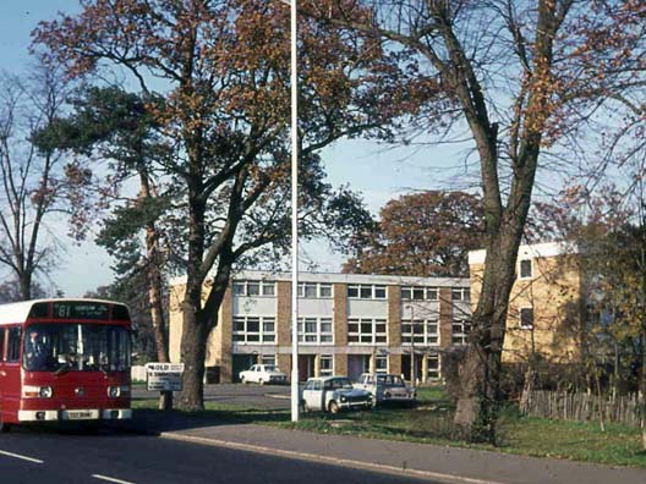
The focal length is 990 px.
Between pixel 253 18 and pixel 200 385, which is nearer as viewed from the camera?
pixel 253 18

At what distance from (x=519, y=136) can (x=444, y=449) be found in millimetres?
5972

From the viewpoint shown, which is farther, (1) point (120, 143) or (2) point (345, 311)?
(2) point (345, 311)

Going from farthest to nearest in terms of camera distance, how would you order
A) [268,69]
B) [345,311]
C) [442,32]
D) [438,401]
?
[345,311], [438,401], [268,69], [442,32]

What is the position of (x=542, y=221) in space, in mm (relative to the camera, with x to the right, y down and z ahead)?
(5014, -461, 22891)

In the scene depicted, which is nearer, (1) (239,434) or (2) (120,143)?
(1) (239,434)

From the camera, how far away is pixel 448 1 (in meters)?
20.9

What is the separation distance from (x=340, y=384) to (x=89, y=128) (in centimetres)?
2070

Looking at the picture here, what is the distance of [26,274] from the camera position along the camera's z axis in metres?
43.6

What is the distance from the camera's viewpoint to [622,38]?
46.7 ft

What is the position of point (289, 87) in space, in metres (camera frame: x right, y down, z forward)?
(-0.91, -4.18, 26.83)

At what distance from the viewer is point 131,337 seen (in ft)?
76.9

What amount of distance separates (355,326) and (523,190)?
5526cm

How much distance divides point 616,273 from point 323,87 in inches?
332

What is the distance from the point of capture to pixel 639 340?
25268mm

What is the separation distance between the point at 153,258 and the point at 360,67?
29.7 ft

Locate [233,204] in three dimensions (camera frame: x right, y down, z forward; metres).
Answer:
(-2.79, -1.16, 30.74)

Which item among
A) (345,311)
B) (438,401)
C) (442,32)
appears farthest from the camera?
(345,311)

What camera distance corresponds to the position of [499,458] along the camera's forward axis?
16.8m

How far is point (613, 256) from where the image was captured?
23.6 m

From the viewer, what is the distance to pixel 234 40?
2542 centimetres

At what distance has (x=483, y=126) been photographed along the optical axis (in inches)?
849

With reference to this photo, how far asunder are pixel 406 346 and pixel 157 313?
42303 mm
